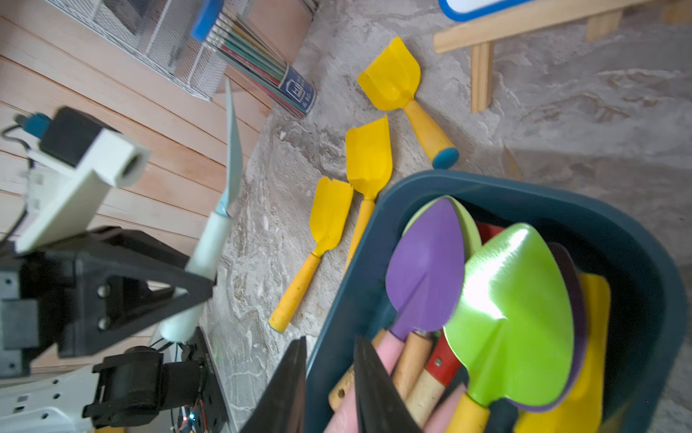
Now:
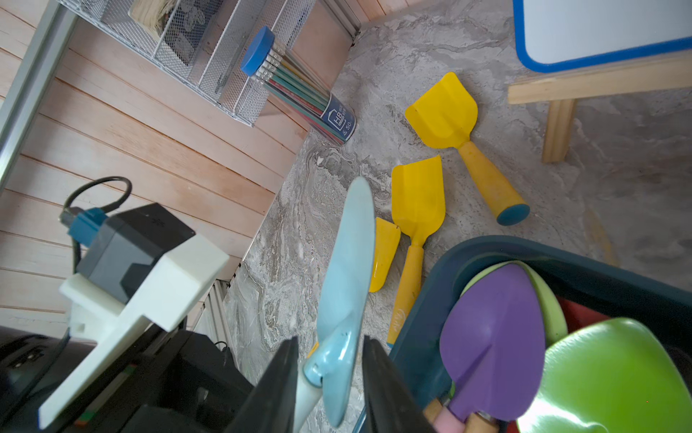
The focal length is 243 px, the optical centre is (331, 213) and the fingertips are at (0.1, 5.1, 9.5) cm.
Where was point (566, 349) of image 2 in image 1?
[478, 257]
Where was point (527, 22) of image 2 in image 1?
out of view
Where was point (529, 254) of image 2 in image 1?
[455, 187]
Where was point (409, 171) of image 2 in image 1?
[360, 133]
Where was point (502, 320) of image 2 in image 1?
[435, 250]
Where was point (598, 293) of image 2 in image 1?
[512, 217]
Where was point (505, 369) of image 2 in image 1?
[435, 289]
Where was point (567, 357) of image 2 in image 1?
[479, 263]
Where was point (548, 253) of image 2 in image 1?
[468, 180]
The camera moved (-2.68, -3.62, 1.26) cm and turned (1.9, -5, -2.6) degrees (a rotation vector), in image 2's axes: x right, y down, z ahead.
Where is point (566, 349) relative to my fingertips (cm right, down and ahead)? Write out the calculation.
Same point in image 1: (478, 257)
Lens distortion: small, but non-square pixels can throw off triangulation
Depth ~ 14.8 cm
Right of the camera ~ 14.4 cm
Down from the camera ~ 7.8 cm
From the fingertips = (right, down, depth) - fingertips = (14.4, 7.8, 14.8) - (0.1, 5.1, 9.5) = (14.3, 2.7, 5.3) cm
Between the fingers? no
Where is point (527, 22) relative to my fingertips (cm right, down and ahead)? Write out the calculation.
Same point in image 1: out of view, so can't triangulate
Depth ~ 16.4 cm
Right of the camera ~ 13.3 cm
Down from the camera ~ -12.1 cm
From the fingertips = (right, down, depth) - fingertips = (13.3, -12.1, 16.4) - (0.1, 5.1, 9.5) = (13.2, -17.2, 6.9) cm
Between the fingers? no
